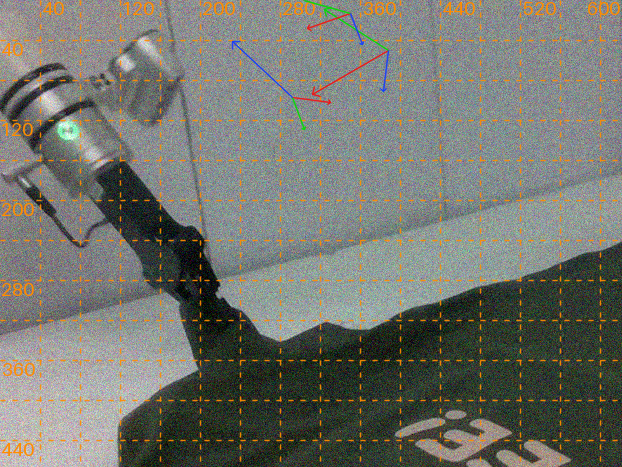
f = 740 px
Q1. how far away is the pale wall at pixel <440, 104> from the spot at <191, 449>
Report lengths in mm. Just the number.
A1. 754

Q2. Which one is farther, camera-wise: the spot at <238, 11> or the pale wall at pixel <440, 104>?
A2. pale wall at pixel <440, 104>

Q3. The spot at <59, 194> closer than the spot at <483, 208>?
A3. yes

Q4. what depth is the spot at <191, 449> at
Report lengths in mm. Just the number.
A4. 469

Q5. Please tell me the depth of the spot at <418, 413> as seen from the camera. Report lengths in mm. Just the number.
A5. 486

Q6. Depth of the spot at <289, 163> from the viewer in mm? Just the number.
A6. 995

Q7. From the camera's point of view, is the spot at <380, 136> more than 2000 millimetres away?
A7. no

